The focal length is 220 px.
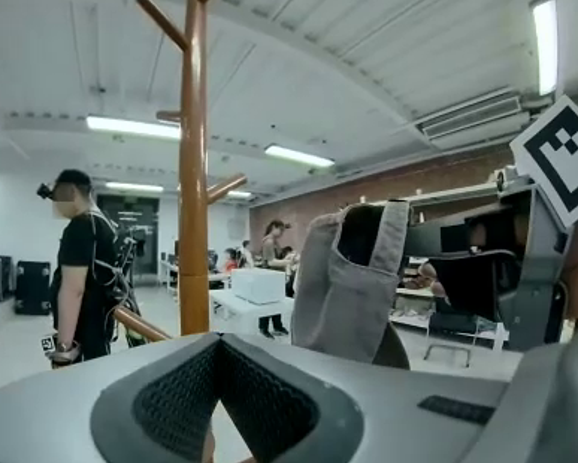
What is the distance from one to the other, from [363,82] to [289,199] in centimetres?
377.0

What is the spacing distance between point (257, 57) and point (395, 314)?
11.980 feet

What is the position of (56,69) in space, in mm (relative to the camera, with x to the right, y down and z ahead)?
(-1944, -1513, 1006)

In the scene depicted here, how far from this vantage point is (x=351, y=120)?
2923 millimetres

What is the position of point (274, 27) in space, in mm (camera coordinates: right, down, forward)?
(-3, -1445, 1294)

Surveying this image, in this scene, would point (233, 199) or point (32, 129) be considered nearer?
point (32, 129)

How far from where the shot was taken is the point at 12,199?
1789mm

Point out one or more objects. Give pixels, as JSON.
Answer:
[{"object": "cap", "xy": [362, 280]}]

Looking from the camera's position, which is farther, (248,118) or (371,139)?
(371,139)

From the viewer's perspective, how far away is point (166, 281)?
4.683 m

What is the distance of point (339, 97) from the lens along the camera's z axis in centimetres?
240.2

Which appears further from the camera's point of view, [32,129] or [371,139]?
[371,139]

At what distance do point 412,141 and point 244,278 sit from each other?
3425 millimetres

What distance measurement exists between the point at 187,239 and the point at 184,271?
1.31 inches

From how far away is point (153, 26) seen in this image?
3.510 feet

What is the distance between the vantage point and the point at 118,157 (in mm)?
3102

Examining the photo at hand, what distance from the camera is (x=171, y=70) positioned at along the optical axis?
1.585m

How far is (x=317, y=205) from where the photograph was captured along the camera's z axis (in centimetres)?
504.6
